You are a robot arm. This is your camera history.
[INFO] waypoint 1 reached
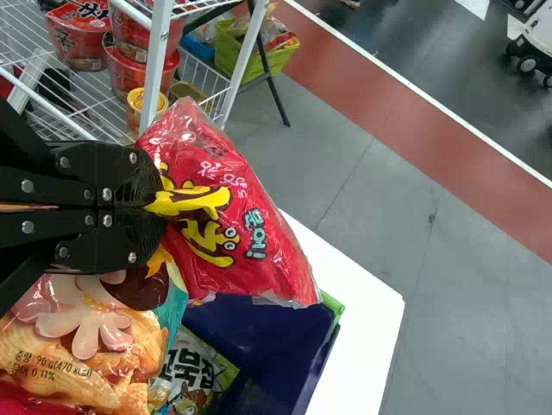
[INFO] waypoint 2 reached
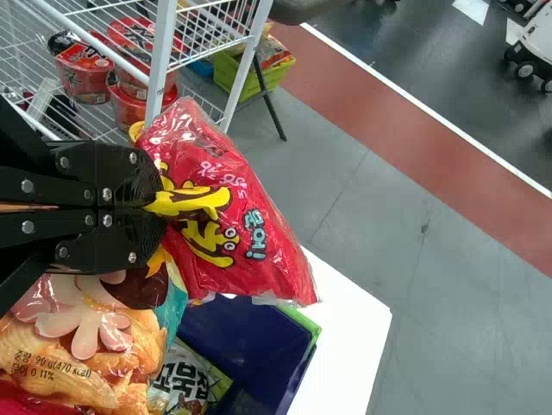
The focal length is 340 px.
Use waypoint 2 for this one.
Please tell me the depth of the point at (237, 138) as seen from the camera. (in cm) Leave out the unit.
171.1

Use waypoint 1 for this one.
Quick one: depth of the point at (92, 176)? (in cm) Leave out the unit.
15.4

